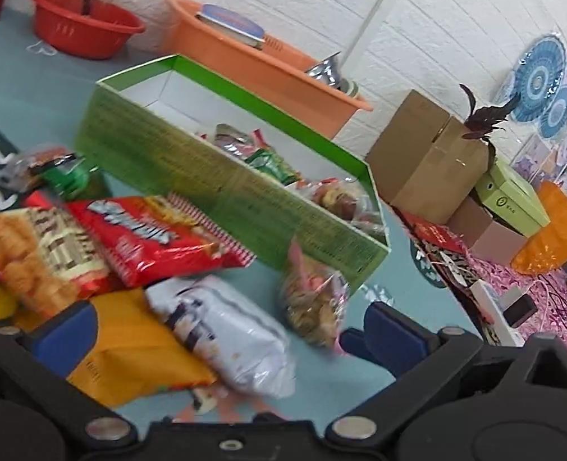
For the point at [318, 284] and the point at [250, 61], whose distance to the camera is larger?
point at [250, 61]
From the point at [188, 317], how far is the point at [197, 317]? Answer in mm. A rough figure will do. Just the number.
5
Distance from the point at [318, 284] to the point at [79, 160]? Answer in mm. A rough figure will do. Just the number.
185
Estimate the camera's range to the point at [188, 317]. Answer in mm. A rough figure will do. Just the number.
213
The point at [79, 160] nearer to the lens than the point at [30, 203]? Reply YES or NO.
NO
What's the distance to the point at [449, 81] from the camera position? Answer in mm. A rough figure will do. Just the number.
947
